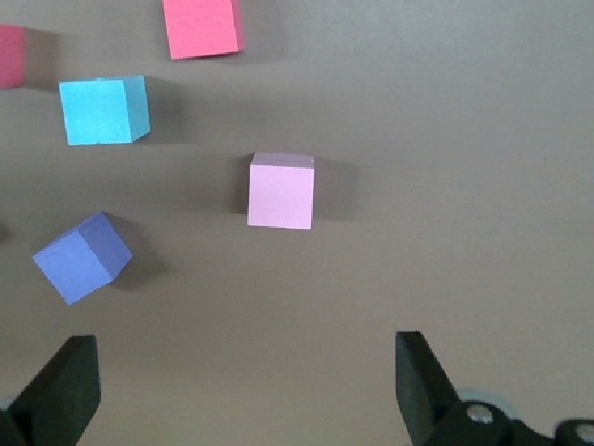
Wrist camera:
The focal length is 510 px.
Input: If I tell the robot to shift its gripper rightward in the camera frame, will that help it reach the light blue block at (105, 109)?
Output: No
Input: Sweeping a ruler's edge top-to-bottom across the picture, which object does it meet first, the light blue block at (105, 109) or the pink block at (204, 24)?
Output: The pink block
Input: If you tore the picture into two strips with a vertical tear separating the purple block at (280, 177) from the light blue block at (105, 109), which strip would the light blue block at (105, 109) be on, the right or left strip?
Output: Left
